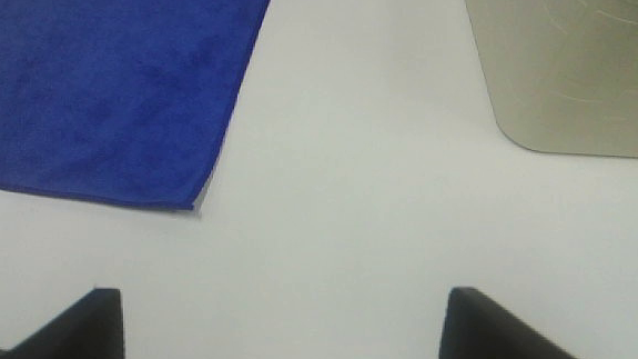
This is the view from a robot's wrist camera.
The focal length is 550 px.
claw tip to the towel at pixel (84, 60) distance:
376 mm.
